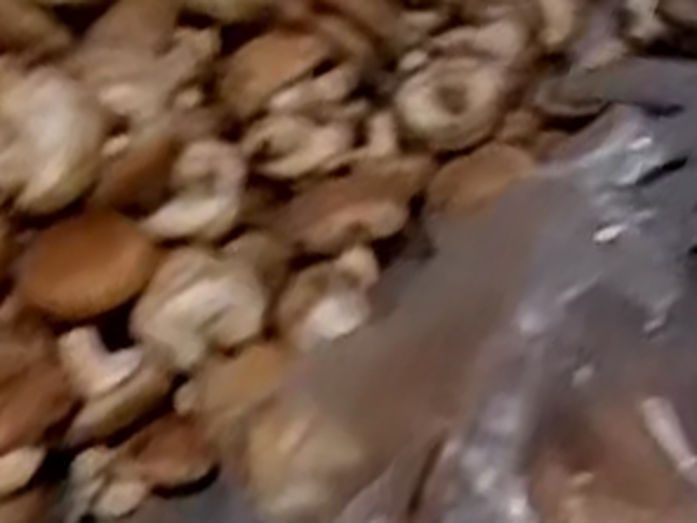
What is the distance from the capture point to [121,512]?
2.172ft

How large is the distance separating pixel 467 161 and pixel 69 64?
0.185 m

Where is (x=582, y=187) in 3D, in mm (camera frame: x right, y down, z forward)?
(71, -22, 530)

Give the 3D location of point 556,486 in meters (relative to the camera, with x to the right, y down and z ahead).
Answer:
(0.069, 0.074, 0.573)

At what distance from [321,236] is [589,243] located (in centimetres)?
21.9

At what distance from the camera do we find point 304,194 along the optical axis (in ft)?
2.503

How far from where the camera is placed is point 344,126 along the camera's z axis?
30.46 inches

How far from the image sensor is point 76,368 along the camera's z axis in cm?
68.2

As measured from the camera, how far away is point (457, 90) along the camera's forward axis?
777 millimetres

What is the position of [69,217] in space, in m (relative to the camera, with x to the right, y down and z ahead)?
(-0.111, -0.017, 0.702)

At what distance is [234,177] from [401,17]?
18.1cm

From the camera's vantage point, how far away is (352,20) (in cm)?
85.7

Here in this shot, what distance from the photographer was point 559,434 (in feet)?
1.975

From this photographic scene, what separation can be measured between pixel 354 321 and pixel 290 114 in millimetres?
97

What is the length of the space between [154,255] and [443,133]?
0.169 meters

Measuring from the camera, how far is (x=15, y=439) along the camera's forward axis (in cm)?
62.5

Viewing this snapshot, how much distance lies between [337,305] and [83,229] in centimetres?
10.9

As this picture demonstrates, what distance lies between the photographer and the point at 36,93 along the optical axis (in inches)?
27.26
